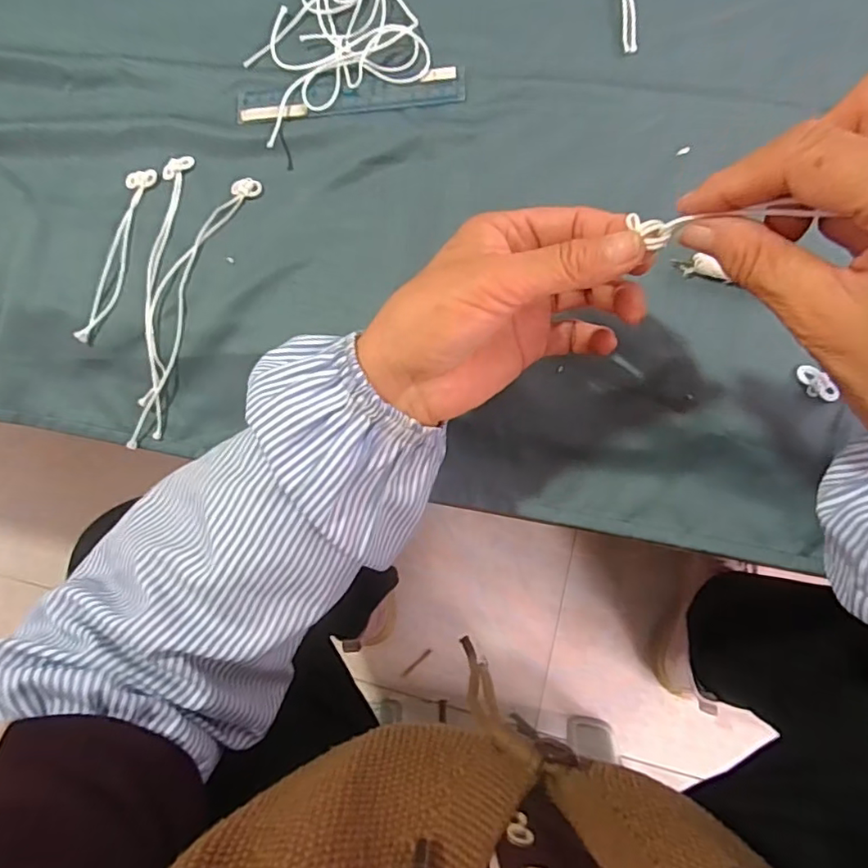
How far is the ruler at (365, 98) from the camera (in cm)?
38.4
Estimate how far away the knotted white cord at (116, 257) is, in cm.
37.9
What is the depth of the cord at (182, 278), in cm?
37.2
